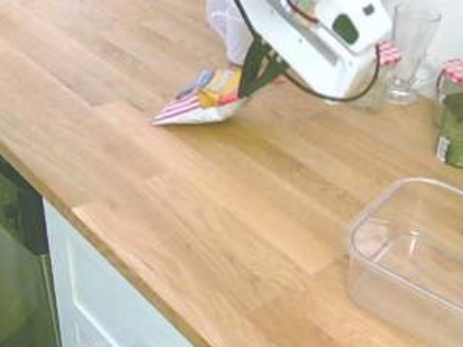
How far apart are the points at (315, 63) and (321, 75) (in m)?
0.015
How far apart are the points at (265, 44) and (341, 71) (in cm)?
10.8
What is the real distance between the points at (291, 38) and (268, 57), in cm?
4.8
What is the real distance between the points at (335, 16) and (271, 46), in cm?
11.2
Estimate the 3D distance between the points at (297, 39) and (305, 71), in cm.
3.5
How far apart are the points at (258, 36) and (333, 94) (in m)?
0.116
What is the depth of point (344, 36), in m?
0.613
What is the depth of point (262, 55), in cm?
71.4
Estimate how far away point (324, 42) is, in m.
0.650
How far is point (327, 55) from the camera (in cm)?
65.5
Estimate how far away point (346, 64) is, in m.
0.635
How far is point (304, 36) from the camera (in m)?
0.662
